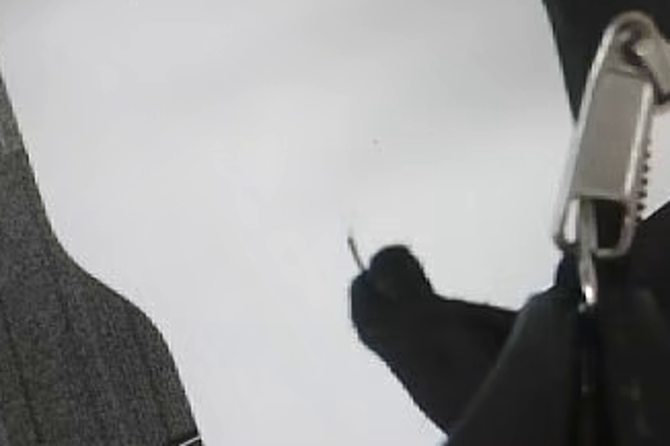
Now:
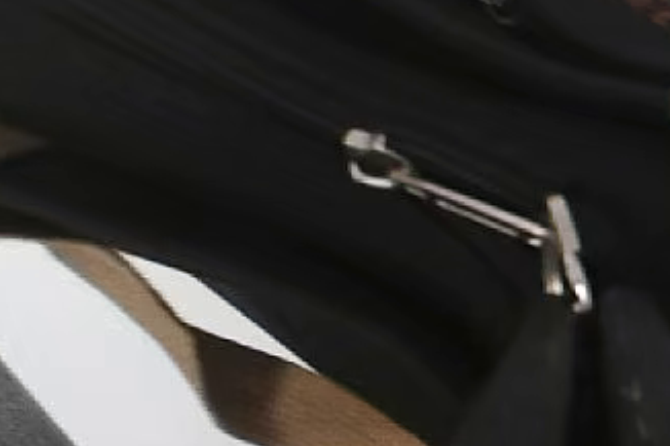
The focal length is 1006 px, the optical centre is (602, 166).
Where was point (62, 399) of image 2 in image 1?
out of view
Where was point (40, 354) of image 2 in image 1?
out of view
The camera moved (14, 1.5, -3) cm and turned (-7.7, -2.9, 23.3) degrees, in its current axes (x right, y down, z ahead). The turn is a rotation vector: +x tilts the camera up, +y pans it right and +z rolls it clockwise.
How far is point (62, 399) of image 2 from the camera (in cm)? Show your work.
Match in image 1: out of view, so can't triangulate
Estimated depth ≈ 35.2 cm
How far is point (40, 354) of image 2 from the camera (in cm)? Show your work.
Match in image 1: out of view, so can't triangulate
Estimated depth ≈ 35.4 cm
